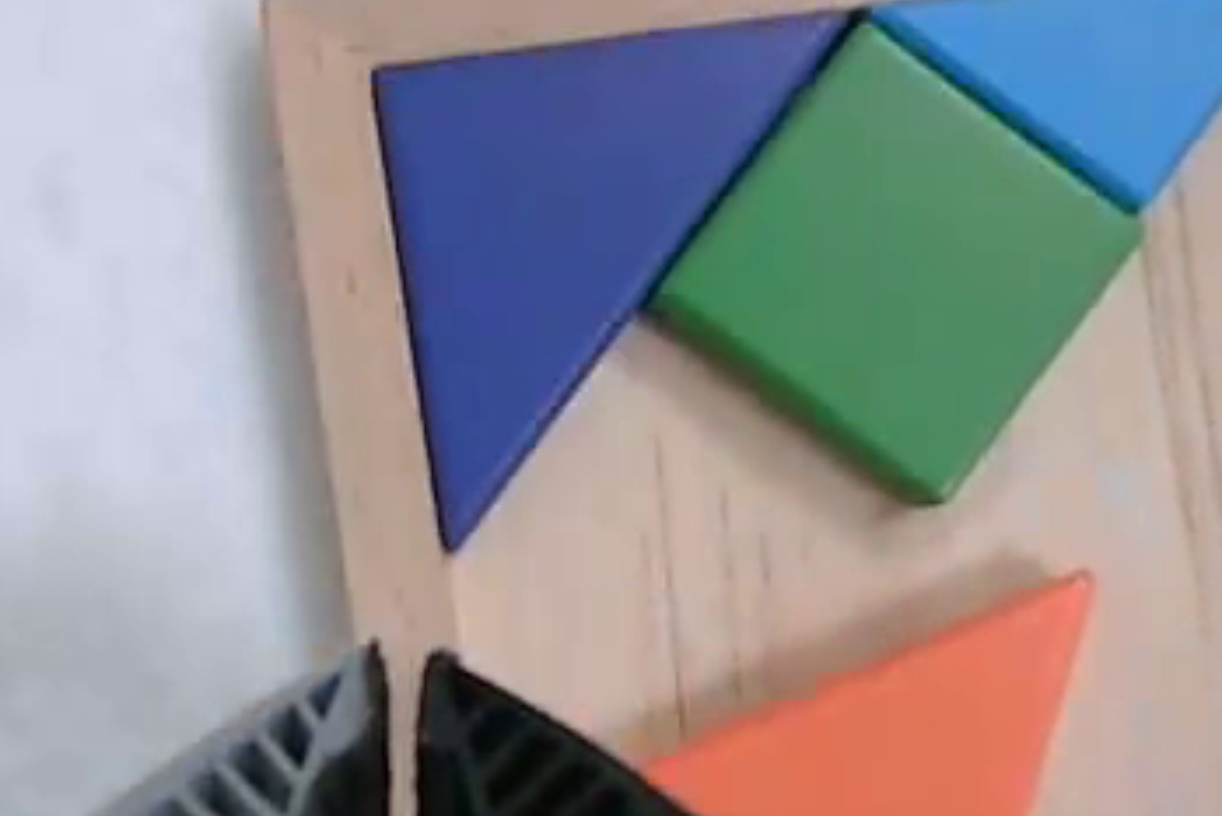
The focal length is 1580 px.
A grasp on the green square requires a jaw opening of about 1.4 inches.
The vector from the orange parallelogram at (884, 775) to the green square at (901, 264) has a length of 2.0 inches.
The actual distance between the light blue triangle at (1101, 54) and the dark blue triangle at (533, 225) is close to 2.3 inches.
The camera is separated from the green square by 6.1 inches.
